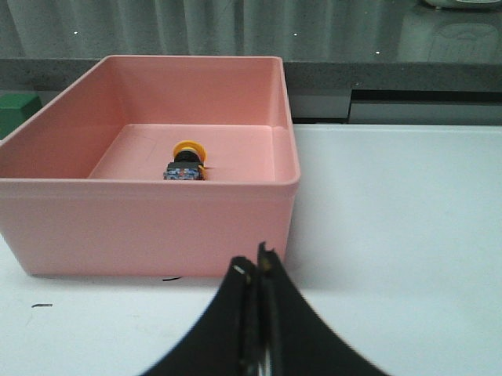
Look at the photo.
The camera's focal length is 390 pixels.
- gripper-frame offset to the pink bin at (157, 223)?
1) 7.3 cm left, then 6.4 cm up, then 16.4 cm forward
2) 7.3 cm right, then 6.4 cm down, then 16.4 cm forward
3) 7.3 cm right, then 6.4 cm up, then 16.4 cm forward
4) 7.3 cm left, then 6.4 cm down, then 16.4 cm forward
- 4
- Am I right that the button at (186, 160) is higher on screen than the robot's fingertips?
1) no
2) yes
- 2
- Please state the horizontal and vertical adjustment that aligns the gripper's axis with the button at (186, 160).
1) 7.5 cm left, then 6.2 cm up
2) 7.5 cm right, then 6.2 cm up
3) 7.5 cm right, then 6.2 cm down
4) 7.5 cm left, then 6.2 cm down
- 4
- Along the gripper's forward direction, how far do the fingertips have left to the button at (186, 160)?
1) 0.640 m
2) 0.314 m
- 2
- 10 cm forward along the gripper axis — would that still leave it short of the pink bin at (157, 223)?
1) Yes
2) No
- 1
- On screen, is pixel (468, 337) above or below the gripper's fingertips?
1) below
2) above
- 1
